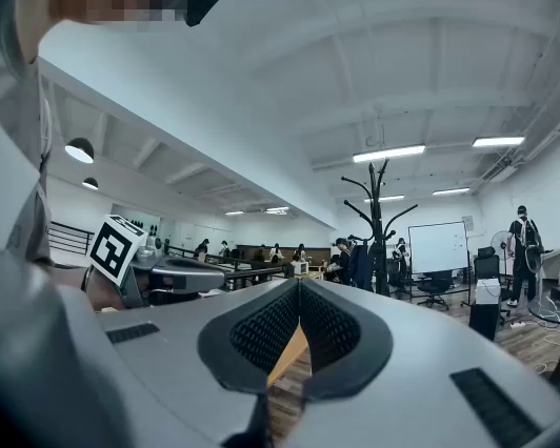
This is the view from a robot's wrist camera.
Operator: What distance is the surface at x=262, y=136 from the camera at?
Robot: Approximately 2.25 m
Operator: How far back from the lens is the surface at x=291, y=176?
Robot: Approximately 2.94 m
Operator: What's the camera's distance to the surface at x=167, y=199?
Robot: Approximately 5.17 m
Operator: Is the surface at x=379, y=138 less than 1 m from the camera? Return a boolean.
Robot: False
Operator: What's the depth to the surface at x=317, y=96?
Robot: Approximately 2.07 m
